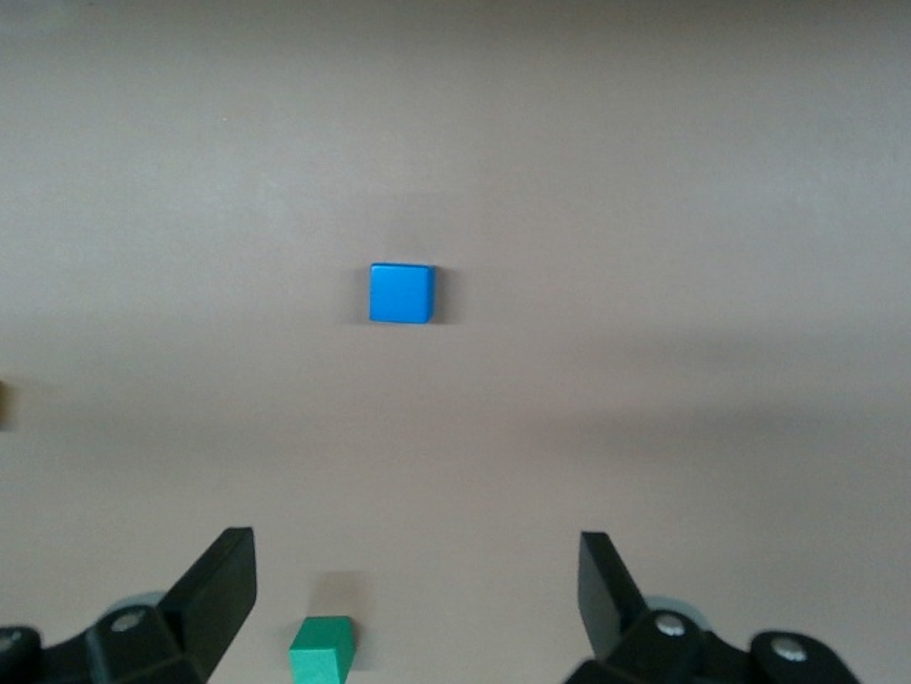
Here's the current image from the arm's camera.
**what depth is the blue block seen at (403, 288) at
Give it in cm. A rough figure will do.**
The depth is 46 cm.

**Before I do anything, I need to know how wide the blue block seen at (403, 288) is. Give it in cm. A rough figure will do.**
5 cm, roughly.

